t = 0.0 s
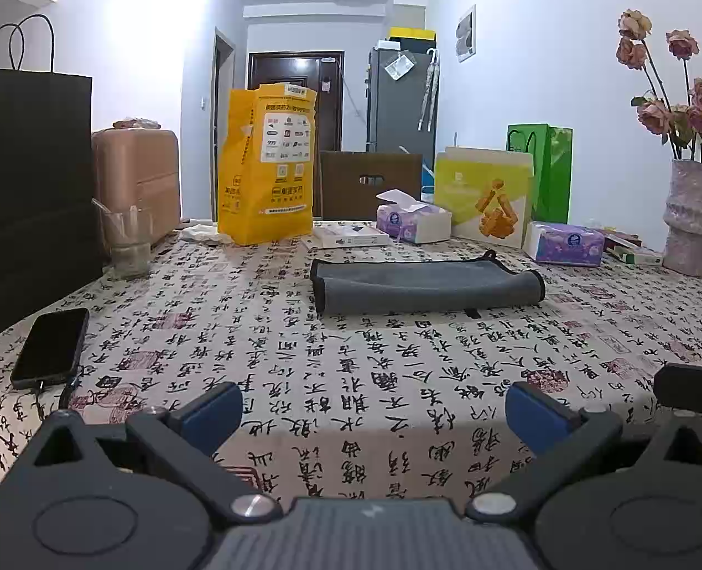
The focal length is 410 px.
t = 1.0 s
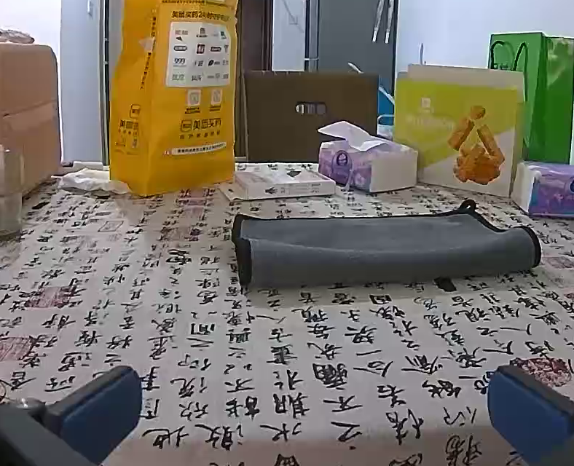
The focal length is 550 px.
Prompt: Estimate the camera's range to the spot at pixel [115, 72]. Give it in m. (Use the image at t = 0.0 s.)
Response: Approximately 2.506 m.

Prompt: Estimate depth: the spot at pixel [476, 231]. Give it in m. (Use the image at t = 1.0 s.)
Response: About 0.582 m from the camera.

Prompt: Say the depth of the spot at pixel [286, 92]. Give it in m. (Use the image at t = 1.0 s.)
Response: I'd say 1.556 m.

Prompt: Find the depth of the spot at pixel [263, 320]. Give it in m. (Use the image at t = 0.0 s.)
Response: Its depth is about 0.458 m.

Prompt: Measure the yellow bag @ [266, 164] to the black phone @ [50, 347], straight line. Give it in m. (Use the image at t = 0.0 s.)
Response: It's about 0.515 m.

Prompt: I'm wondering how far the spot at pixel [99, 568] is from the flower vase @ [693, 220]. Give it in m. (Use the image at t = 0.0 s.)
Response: 0.950 m

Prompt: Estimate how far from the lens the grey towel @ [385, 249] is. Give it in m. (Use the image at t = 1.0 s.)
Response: It's 0.531 m away.

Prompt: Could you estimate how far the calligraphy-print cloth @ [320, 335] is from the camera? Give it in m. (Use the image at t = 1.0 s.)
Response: 0.393 m from the camera.

